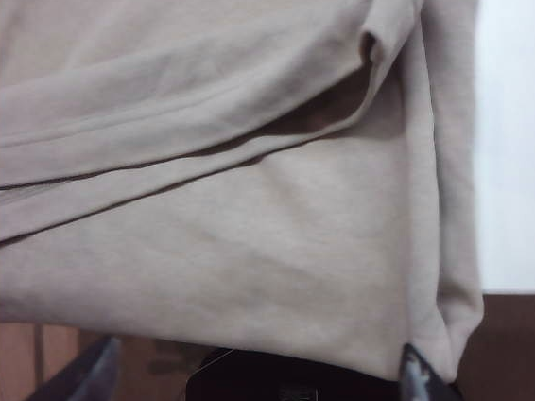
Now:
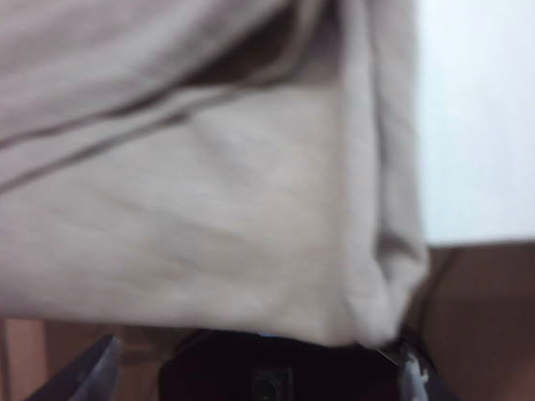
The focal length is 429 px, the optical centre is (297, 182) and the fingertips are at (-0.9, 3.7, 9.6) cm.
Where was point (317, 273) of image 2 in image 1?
[379, 311]
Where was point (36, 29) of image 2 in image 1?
[127, 76]
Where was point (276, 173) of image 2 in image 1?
[343, 216]
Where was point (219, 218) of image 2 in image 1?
[289, 254]
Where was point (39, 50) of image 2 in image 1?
[130, 95]
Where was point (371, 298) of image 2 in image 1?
[433, 340]
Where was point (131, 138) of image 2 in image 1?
[212, 176]
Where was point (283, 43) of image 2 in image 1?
[353, 103]
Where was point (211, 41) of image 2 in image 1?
[291, 98]
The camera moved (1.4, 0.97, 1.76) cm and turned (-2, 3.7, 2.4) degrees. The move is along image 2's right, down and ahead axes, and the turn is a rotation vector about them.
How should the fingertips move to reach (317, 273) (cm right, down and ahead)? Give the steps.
Match in image 1: (379, 311)
Lens distortion: small
Corrected for the turn = (379, 311) rotated by (2, -3.7, -2.4) degrees = (355, 291)
Shift in x = 355 - 317 = 38 px
Pixels from centre = 355 - 297 = 58 px
Depth = (focal length · move right - pixels from centre · move ahead) / shift = (429 · 1.4 - 58 · 1.76) / 38 = (600.6 - 102.08) / 38 = 498.52 / 38 = 13.1 cm
Right of the camera = (x - centre x) · depth / focal length = (317 - 297) · 13.1 / 429 = 0.6 cm
Down from the camera = (y - centre y) · depth / focal length = (273 - 182) · 13.1 / 429 = 2.8 cm
Offset = (right, down, depth) - fingertips = (0.6, 2.8, 13.1) - (-0.9, 3.7, 9.6) = (1.5, -0.9, 3.5) cm
If I closed now, would that point be between the fingertips? no
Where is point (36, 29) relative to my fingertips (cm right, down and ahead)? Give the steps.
Match in image 1: (127, 76)
Lens distortion: small
Corrected for the turn = (127, 76) rotated by (2, -3.7, -2.4) degrees = (87, 65)
Shift in x = 87 - 36 = 51 px
Pixels from centre = 87 - 297 = -210 px
Depth = (focal length · move right - pixels from centre · move ahead) / shift = (429 · 1.4 - (-210) · 1.76) / 51 = (600.6 - (-369.6)) / 51 = 970.2 / 51 = 19.0 cm
Right of the camera = (x - centre x) · depth / focal length = (36 - 297) · 19.0 / 429 = -11.6 cm
Down from the camera = (y - centre y) · depth / focal length = (29 - 182) · 19.0 / 429 = -6.8 cm
Offset = (right, down, depth) - fingertips = (-11.6, -6.8, 19.0) - (-0.9, 3.7, 9.6) = (-10.7, -10.5, 9.4) cm
If I closed now, would that point be between the fingertips? no
